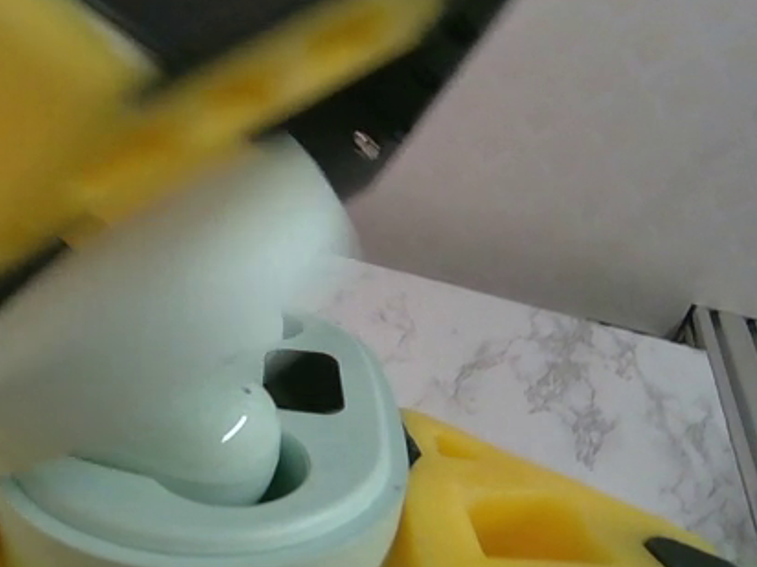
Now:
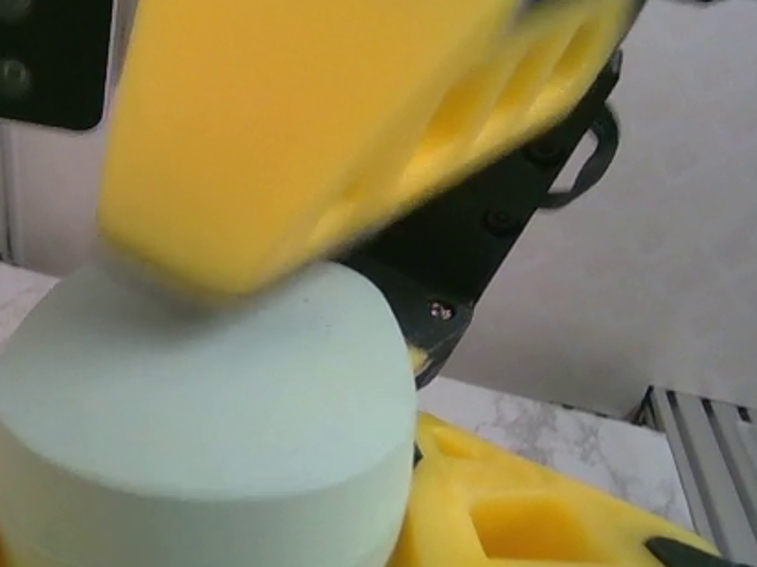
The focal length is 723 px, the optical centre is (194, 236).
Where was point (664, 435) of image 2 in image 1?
[704, 353]
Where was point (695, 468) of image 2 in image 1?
[735, 386]
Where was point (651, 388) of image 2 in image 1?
[693, 307]
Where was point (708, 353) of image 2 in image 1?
out of view
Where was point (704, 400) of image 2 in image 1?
[749, 320]
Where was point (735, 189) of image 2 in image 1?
out of view
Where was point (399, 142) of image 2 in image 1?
moved
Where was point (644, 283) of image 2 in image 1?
[694, 197]
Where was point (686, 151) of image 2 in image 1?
[752, 54]
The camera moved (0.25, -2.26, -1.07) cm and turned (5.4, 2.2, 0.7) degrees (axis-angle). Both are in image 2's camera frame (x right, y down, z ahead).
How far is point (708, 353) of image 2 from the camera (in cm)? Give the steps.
Same point in image 1: out of view, so can't triangulate
Estimated depth ≈ 65.9 cm
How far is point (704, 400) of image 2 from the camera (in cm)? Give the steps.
Same point in image 1: (749, 320)
Lens distortion: too large to triangulate
Estimated depth ≈ 67.8 cm
